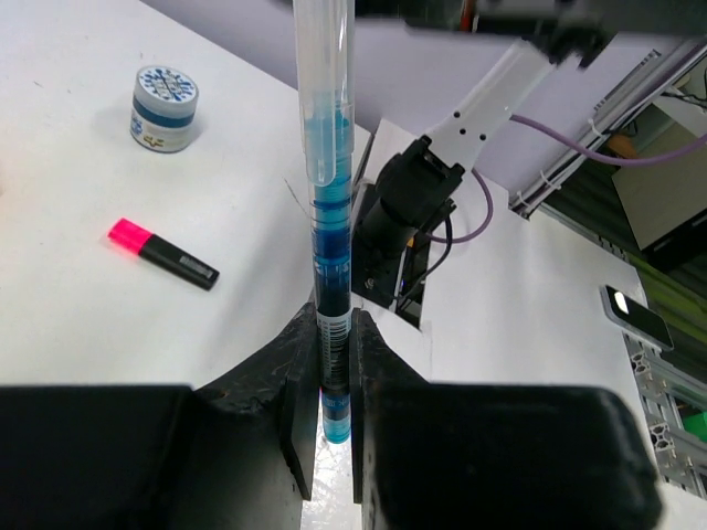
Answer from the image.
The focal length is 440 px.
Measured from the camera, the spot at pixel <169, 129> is 47.5 cm away.
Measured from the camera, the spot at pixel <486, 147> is 75.7 cm away.
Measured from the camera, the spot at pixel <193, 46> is 64.5 cm away.
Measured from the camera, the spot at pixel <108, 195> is 43.4 cm away.
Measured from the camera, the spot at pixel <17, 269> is 35.6 cm away.
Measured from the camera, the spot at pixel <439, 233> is 64.4 cm away.
